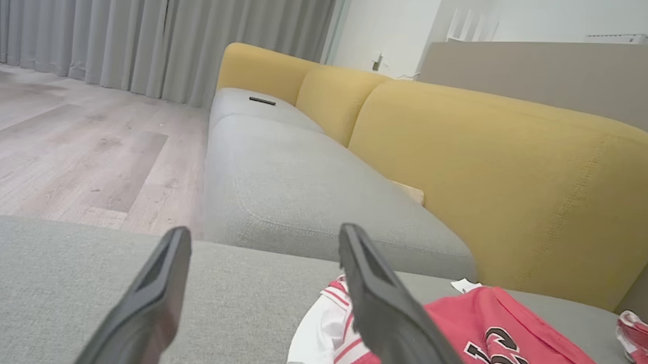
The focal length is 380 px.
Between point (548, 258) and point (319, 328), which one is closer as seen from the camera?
point (319, 328)

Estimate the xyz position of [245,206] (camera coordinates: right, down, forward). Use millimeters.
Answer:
(-154, 49, 735)

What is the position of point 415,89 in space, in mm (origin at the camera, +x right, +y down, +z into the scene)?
(331, -337, 1469)

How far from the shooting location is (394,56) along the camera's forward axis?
231.1cm

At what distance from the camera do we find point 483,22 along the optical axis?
2013mm

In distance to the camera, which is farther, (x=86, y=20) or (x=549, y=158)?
(x=86, y=20)

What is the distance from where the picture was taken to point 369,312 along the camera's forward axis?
8.1 cm

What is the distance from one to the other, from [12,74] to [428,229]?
346.5 cm

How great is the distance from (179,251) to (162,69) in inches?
151.20

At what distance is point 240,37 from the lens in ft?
11.74

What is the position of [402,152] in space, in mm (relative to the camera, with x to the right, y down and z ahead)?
(266, -99, 1374)

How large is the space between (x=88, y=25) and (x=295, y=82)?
2.02 m

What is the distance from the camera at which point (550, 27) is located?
5.398 ft

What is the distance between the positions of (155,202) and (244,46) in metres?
1.94

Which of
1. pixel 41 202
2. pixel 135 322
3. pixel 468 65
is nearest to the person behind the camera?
pixel 135 322

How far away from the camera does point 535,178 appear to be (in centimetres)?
85.4

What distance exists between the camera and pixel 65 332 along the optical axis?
0.837 feet

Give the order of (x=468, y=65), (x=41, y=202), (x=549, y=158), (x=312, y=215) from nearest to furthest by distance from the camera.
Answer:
(x=312, y=215) < (x=549, y=158) < (x=41, y=202) < (x=468, y=65)

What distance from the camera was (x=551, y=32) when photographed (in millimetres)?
1632

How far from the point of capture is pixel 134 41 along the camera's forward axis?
3308 mm

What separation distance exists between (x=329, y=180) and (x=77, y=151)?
4.329ft

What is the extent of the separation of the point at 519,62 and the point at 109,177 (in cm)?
159.7

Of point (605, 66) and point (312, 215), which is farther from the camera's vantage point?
point (605, 66)
